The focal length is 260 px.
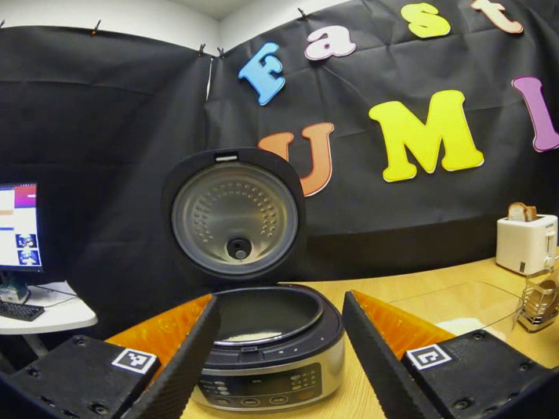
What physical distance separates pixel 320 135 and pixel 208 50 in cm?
96.3

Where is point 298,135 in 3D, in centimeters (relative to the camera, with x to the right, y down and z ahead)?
(6.8, -30.1, 86.3)

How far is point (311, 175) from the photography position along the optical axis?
0.834 m

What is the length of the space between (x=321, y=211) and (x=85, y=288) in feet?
3.136

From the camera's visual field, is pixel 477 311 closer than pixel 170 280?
Yes

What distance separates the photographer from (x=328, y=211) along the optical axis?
0.801 metres

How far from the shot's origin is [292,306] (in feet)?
1.050

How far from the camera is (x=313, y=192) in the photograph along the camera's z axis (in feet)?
2.723

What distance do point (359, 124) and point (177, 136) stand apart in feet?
2.475

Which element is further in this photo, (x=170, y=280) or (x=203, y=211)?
(x=170, y=280)

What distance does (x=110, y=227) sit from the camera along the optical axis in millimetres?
800

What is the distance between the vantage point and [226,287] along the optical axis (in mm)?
351

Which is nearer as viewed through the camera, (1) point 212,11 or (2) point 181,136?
(2) point 181,136

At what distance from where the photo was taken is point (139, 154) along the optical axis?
87.5 centimetres

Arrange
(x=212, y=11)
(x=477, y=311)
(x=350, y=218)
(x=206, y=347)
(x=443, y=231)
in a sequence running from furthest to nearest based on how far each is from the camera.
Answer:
(x=212, y=11) → (x=350, y=218) → (x=443, y=231) → (x=477, y=311) → (x=206, y=347)

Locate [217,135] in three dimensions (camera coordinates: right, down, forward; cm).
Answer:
(-27.5, -36.6, 103.4)

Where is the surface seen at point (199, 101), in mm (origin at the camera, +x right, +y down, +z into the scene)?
(-397, -597, 1076)

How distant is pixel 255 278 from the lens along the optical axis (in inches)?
14.14

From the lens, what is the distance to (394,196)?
0.695 metres

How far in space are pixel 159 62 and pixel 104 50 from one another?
299 mm

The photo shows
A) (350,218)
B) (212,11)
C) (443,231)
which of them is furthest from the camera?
(212,11)

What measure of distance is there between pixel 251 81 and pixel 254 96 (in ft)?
0.329

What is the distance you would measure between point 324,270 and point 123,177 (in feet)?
2.791
